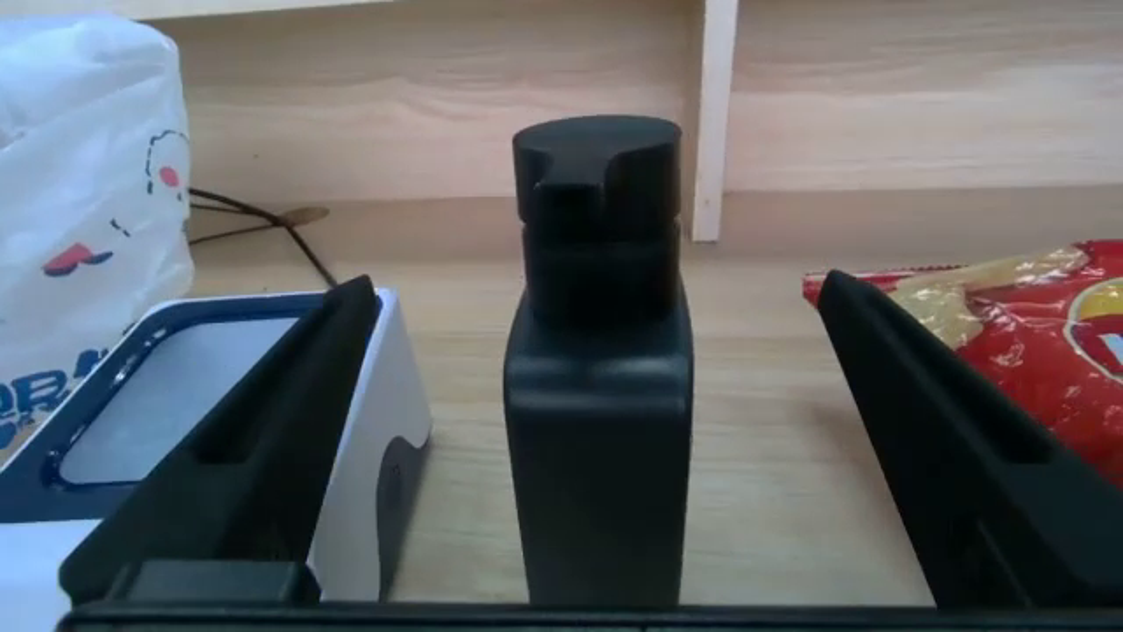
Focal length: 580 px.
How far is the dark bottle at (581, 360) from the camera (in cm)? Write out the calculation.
Actual span ≈ 3.1 cm
Edge pixels: (506, 360), (692, 360)
Span in pixels = 692 - 506 = 186 px
Distance = focal length · actual span / span in pixels = 580 · 3.1 / 186 = 9.7 cm
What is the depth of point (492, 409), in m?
0.256
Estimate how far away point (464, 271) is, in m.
0.377
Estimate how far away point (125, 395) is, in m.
0.171
